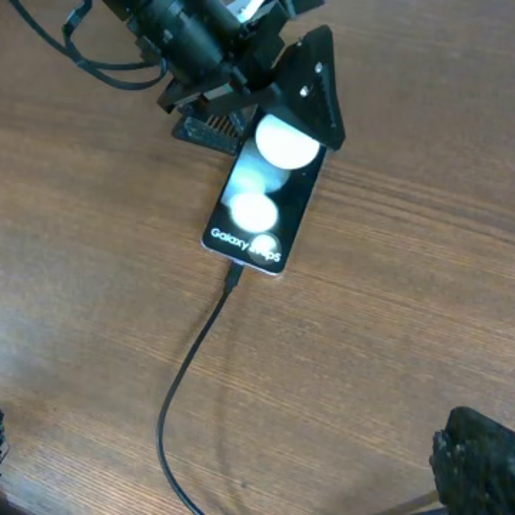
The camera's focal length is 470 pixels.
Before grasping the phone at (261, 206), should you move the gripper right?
yes
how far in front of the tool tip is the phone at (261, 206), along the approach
About 30.7 centimetres, forward only.
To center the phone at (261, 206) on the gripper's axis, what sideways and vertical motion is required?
Shift 3.0 centimetres to the right and 5.5 centimetres down.
